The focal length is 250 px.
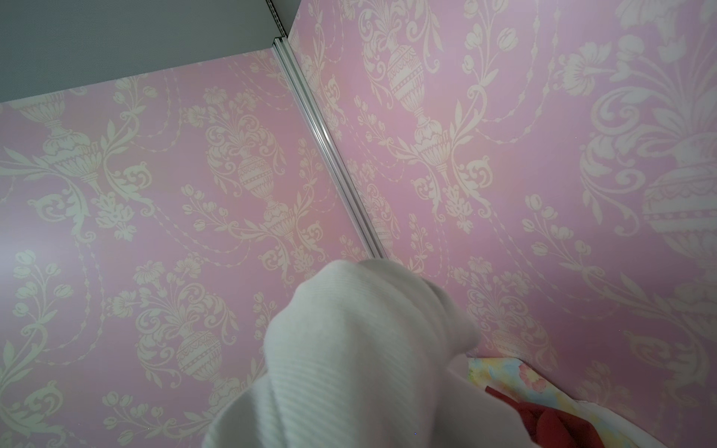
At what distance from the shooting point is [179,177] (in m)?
0.549

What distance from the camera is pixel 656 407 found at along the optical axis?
36.2 cm

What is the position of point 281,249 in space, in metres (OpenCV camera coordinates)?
(-0.203, 0.076, 0.645)

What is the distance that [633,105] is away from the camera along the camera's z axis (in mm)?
253

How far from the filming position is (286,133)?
67.2 cm

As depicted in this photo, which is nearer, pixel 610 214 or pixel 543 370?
pixel 610 214

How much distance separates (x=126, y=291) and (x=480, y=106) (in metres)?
0.709

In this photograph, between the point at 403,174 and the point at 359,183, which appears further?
the point at 359,183

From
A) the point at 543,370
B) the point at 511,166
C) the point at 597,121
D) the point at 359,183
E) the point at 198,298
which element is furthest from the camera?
the point at 359,183

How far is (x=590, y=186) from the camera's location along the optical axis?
30.9cm

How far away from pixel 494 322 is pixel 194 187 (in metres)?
0.713

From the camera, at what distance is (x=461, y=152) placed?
1.390ft

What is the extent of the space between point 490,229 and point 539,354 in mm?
256

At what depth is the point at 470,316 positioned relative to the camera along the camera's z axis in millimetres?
589

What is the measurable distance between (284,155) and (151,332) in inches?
18.13

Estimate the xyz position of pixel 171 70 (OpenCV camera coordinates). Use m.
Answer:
(-0.418, -0.307, 0.556)

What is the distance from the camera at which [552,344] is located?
17.73 inches

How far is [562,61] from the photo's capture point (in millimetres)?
278

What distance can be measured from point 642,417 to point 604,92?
462mm

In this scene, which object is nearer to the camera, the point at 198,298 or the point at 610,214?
the point at 610,214

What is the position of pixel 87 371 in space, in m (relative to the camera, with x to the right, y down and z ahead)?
(-0.499, 0.263, 0.460)

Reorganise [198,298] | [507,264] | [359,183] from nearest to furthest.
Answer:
[507,264]
[198,298]
[359,183]

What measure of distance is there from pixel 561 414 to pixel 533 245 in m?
0.275
